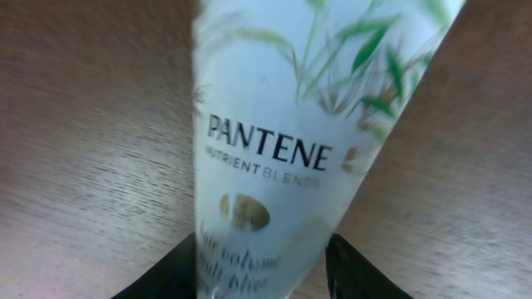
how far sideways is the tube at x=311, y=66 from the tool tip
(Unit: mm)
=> 11 millimeters to the right.
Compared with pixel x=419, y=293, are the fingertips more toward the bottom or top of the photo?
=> Top.
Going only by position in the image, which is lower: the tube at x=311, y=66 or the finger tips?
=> The finger tips.
